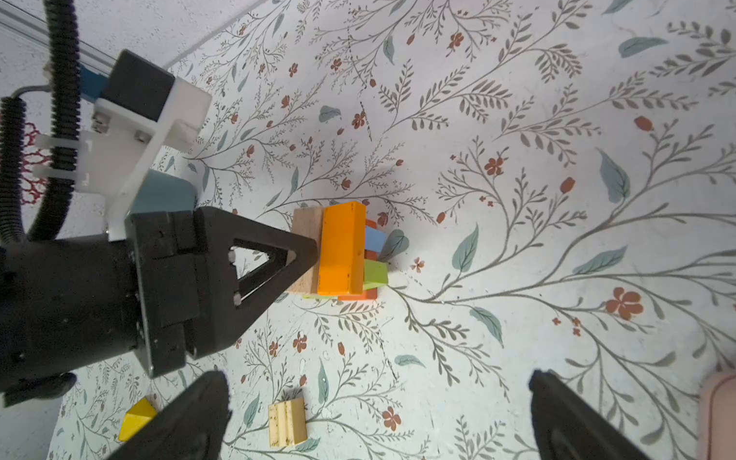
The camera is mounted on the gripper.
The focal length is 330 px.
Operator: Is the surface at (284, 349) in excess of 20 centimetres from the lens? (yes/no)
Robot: yes
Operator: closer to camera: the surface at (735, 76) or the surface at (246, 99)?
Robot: the surface at (735, 76)
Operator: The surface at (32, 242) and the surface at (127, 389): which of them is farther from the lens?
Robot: the surface at (127, 389)
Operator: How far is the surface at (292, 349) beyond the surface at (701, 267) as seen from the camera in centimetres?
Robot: approx. 15.3 centimetres
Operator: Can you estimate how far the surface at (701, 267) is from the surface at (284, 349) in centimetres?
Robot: approx. 30.2 centimetres
